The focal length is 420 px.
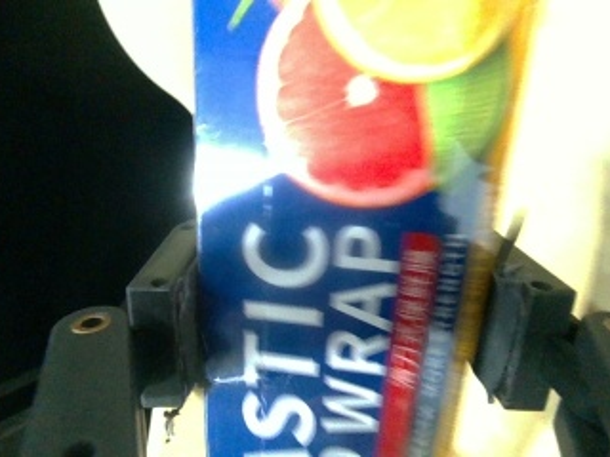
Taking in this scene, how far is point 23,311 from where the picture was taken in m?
0.755

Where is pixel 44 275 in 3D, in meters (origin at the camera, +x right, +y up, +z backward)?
(-0.493, -0.089, -0.760)

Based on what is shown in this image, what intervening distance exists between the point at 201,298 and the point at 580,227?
186mm

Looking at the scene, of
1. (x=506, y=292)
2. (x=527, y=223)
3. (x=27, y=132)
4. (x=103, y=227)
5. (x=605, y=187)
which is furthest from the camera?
(x=103, y=227)

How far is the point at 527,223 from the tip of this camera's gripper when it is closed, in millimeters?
147

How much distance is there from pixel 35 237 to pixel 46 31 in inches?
14.11

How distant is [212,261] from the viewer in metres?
0.077

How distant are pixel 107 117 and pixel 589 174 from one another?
760 mm

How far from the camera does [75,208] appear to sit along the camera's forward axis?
2.478 feet

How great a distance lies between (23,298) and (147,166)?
33.7 cm

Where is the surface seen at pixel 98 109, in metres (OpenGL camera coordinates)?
(-0.376, 0.217, -0.734)

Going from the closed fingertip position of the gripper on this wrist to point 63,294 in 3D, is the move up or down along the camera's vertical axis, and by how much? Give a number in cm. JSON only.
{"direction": "down", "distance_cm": 12.2}

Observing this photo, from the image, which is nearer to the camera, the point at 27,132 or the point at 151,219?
the point at 27,132

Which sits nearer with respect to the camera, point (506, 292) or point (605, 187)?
point (506, 292)

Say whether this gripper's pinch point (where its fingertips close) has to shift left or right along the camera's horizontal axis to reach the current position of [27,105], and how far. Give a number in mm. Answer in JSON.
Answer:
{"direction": "left", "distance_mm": 473}

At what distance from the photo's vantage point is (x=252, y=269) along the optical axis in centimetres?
7.6

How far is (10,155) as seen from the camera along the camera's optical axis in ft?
2.211

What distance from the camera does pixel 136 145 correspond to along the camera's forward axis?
30.13 inches

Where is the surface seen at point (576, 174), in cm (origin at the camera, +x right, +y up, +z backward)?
(12.3, 2.5, -19.3)

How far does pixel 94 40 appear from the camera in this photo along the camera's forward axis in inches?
28.13

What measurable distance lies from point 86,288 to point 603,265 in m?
0.843

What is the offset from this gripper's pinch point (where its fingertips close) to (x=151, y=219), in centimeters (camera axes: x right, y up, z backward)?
(-31.0, 2.4, -70.0)

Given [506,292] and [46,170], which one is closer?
[506,292]

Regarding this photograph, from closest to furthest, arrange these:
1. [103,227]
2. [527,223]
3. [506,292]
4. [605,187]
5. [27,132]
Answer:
1. [506,292]
2. [605,187]
3. [527,223]
4. [27,132]
5. [103,227]

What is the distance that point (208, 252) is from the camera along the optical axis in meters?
0.076

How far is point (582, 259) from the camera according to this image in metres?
0.193

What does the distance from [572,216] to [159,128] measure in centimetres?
73.1
